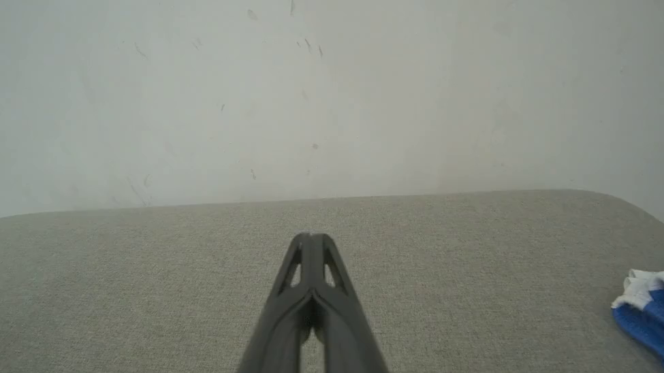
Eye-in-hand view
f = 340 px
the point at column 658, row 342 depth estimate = 223 millimeters
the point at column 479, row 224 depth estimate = 391 millimeters
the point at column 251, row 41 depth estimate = 522 millimeters
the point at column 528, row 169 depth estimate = 581 millimeters
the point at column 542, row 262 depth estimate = 325 millimeters
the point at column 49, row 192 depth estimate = 694 millimeters
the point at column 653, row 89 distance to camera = 506 millimeters
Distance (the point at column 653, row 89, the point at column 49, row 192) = 1125 millimeters
